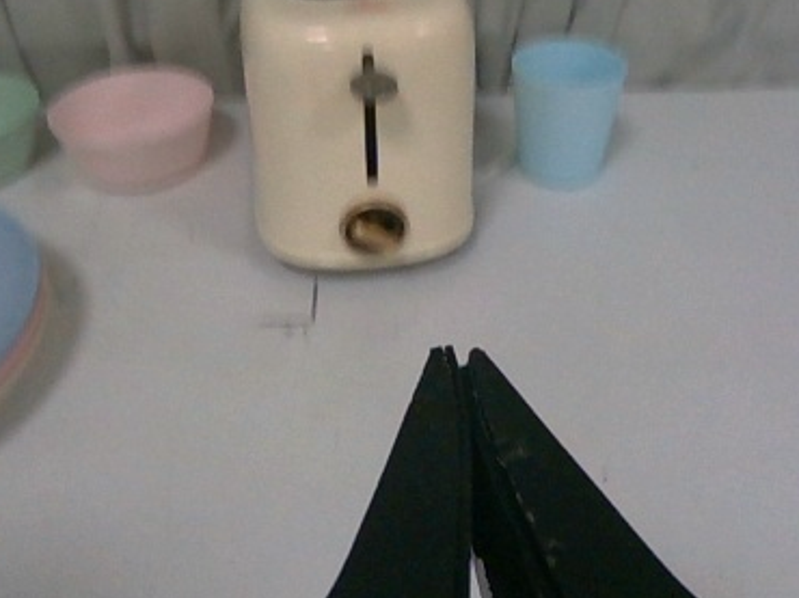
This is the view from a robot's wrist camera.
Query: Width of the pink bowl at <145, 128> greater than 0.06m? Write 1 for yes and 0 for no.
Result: 1
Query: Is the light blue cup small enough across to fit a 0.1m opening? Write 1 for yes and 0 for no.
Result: 1
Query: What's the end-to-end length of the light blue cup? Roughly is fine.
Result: around 0.11m
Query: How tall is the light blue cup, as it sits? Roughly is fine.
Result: It's 0.08m tall.
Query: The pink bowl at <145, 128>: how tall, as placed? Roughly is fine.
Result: It stands 0.04m high.
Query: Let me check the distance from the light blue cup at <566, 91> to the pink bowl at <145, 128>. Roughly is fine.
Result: Approximately 0.32m.
